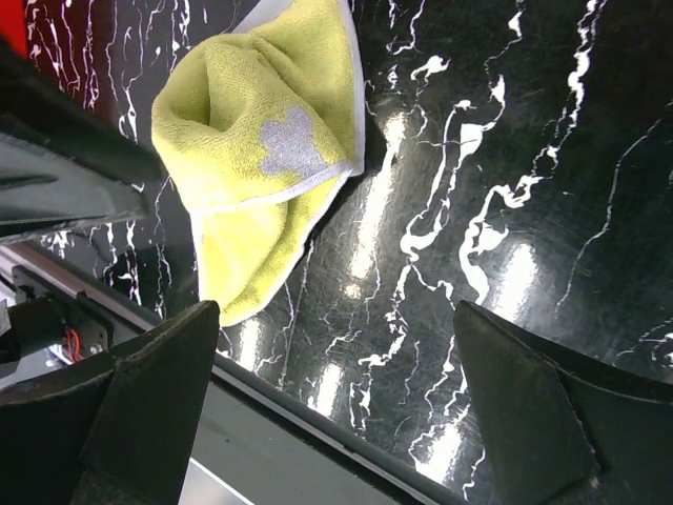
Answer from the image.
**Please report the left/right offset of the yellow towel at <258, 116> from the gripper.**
The left-right offset of the yellow towel at <258, 116> with respect to the end effector is 4.4 cm left.

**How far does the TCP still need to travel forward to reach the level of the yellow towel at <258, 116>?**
For the fingertips to be even with the yellow towel at <258, 116>, the arm must advance 12.6 cm.

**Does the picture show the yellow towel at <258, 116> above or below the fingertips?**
In the picture, the yellow towel at <258, 116> is above the fingertips.

